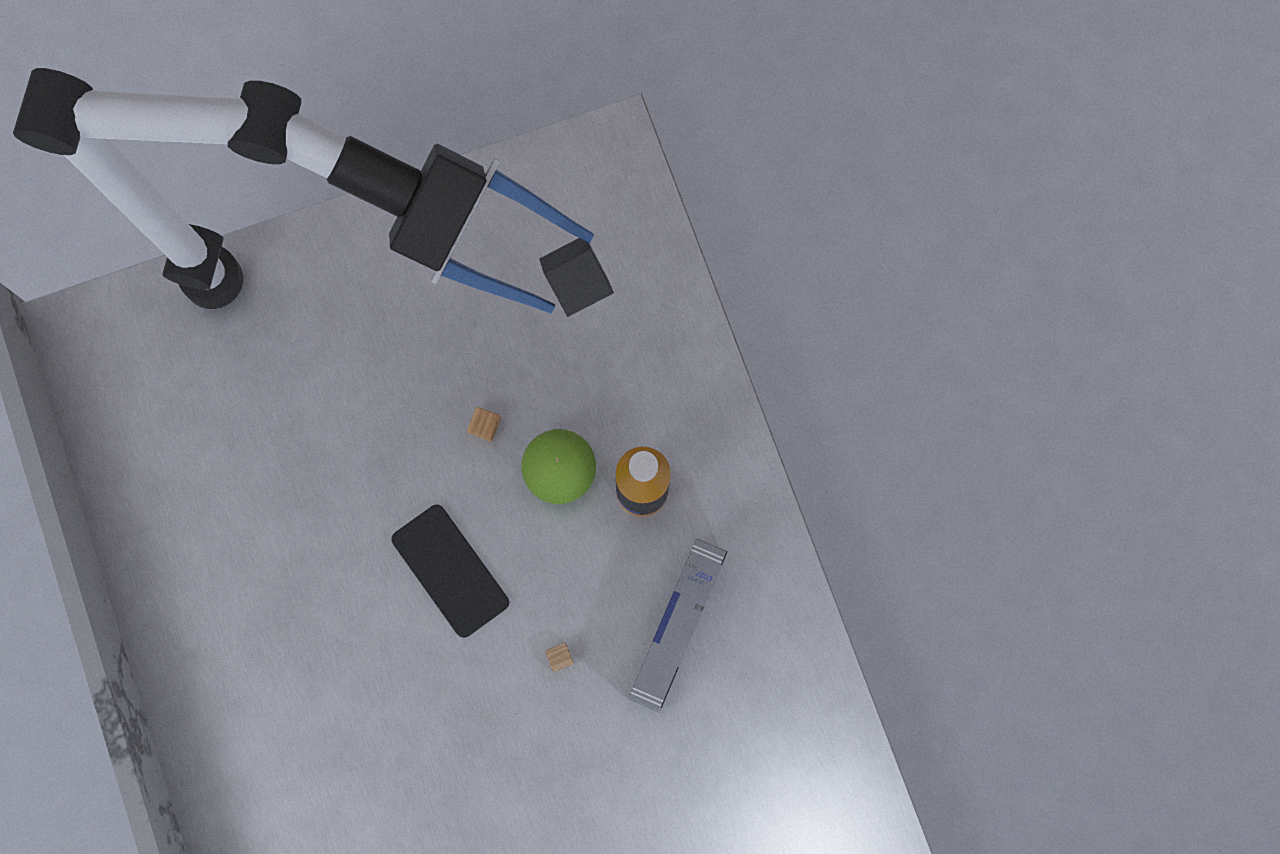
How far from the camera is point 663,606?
6.379ft

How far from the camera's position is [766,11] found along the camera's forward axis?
2.947 m

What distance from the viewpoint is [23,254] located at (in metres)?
2.856

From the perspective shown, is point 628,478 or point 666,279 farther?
point 666,279

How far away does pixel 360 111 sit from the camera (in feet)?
9.540

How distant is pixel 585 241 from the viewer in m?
1.641

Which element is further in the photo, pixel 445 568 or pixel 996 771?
pixel 996 771

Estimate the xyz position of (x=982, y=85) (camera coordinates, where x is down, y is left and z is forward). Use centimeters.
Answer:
(-57.7, -57.8, 292.5)

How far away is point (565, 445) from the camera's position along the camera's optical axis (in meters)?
1.904

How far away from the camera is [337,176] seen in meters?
1.560

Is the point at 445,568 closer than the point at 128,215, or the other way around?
the point at 128,215

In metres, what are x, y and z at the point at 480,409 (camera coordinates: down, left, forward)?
(-0.020, 0.181, 1.962)

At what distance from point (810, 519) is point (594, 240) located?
0.902 m

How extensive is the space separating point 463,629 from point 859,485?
40.63 inches

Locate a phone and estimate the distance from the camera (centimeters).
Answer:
(450, 571), 194.2 centimeters

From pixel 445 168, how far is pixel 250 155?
176 millimetres

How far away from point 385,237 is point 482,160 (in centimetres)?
14.6

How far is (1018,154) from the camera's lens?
2902mm
